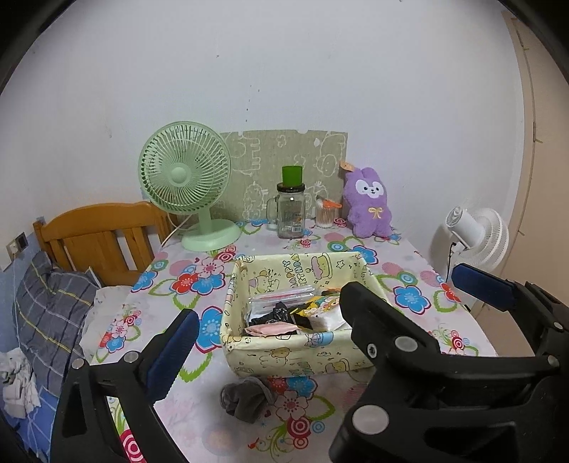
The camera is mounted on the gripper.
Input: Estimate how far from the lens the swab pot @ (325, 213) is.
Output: roughly 61.5 centimeters
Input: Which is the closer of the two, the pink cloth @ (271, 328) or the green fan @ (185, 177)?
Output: the pink cloth
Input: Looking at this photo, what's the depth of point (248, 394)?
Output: roughly 18.9 centimeters
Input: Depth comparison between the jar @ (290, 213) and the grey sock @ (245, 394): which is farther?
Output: the jar
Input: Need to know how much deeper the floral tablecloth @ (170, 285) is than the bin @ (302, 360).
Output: roughly 19.1 centimeters
